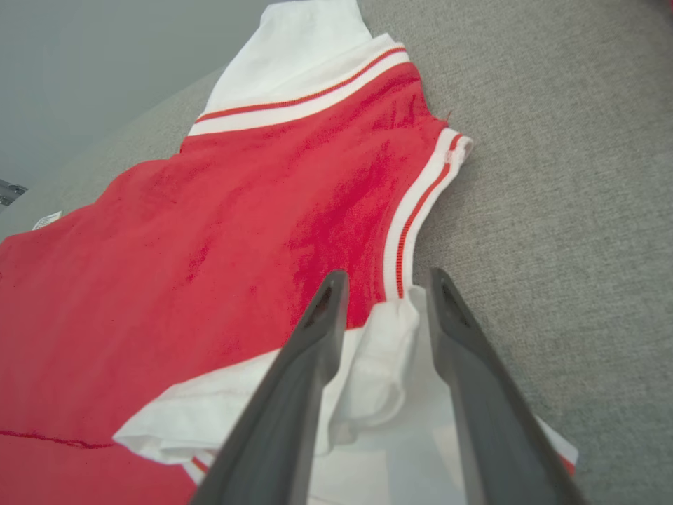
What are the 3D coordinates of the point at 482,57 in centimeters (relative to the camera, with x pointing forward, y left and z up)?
(16.9, -7.5, 10.1)

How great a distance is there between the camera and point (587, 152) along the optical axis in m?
0.13

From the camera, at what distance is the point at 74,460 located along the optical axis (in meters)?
0.20

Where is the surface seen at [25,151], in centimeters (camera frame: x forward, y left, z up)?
(87.0, 74.3, 24.3)

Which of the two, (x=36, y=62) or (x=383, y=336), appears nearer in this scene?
(x=383, y=336)

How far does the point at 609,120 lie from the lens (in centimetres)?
12.6

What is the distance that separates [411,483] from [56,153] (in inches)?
42.91

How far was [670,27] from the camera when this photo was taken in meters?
0.13

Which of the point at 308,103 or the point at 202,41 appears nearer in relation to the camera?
the point at 308,103

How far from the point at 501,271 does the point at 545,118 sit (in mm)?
72

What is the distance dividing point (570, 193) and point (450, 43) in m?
0.12

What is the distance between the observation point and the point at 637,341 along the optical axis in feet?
0.33

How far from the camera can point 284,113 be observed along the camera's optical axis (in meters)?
0.21

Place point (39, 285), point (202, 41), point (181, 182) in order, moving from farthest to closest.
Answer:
point (202, 41) > point (39, 285) > point (181, 182)

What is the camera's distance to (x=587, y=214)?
4.65 inches

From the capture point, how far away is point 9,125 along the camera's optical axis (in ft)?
2.61

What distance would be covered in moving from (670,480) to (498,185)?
11.2 cm

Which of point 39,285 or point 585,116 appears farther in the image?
point 39,285

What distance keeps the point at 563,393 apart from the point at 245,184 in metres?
0.18

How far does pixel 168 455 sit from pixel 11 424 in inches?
8.74

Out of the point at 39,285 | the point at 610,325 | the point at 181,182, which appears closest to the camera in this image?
the point at 610,325

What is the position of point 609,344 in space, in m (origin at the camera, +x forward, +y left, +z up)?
(0.103, -0.089, -0.030)

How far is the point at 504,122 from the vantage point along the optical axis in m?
0.15
